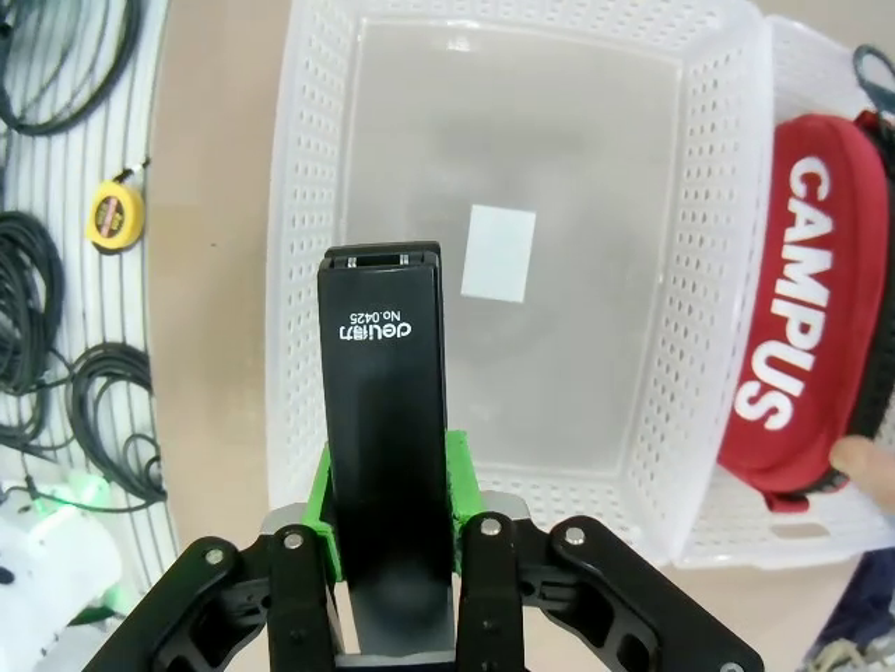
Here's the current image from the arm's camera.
Query: Does the white label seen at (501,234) have a width smaller than 6 centimetres? Return JSON.
Result: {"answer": true}
Query: Tell me whether the white label is left or right of the yellow tape measure in the image. Return JSON.
Result: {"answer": "right"}
